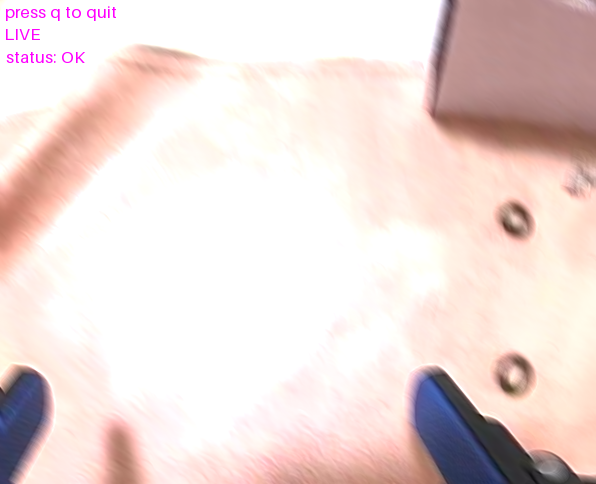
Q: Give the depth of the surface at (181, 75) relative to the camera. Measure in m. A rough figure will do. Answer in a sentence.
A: In camera coordinates, the surface at (181, 75) has a depth of 0.19 metres.
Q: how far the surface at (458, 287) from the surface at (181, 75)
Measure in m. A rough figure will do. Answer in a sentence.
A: The vector from the surface at (458, 287) to the surface at (181, 75) has a length of 0.15 metres.
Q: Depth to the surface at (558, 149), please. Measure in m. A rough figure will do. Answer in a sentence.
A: The distance from the camera to the surface at (558, 149) is 0.17 metres.
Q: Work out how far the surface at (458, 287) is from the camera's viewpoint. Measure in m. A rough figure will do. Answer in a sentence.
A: The depth of the surface at (458, 287) is 0.15 metres.
